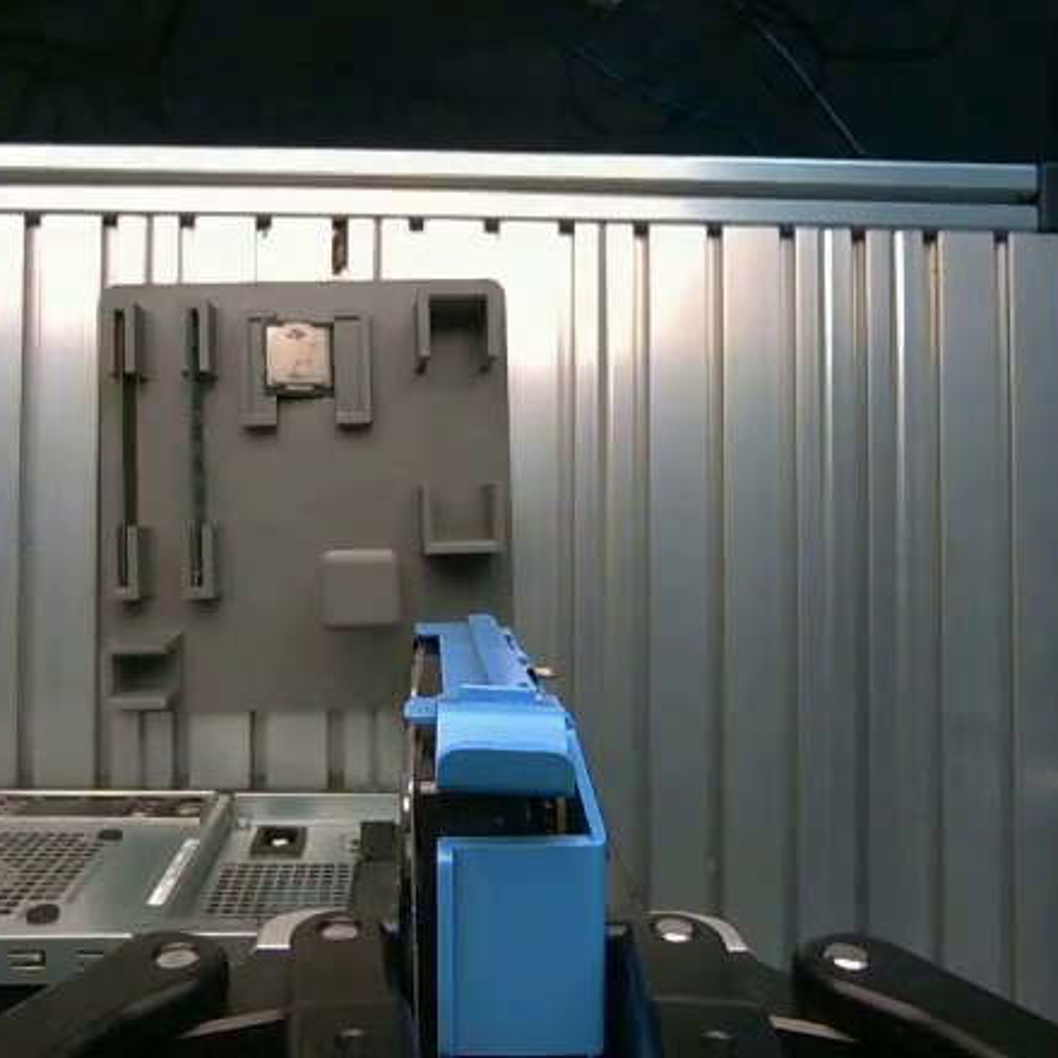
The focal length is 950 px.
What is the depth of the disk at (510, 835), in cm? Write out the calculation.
Actual size ≈ 2.5 cm
Endpoints: (402, 835), (607, 835)
Size in the image = 607 - 402 = 205 px
Depth = focal length × actual size / size in the image = 950 × 2.5 / 205 = 11.6 cm
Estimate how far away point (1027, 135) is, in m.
1.39
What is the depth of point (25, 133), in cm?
131.3
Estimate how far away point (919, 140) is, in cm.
138.6
